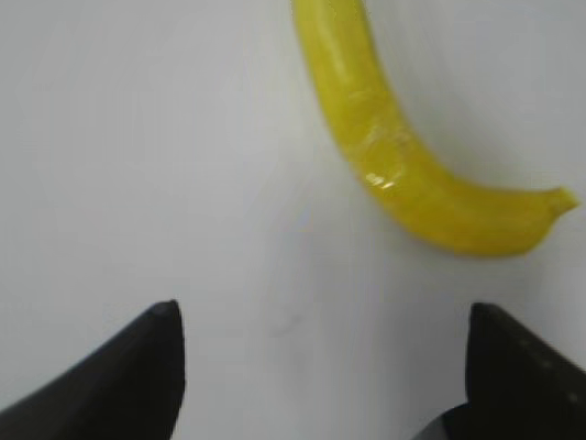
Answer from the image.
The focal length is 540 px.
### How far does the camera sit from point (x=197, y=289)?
~0.282 meters

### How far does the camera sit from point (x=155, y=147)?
~0.267 meters

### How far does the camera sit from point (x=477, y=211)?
~0.257 meters

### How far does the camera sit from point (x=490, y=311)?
~0.110 meters

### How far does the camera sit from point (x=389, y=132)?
~0.248 meters

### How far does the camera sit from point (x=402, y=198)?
~0.251 meters

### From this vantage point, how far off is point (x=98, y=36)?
~0.257 meters

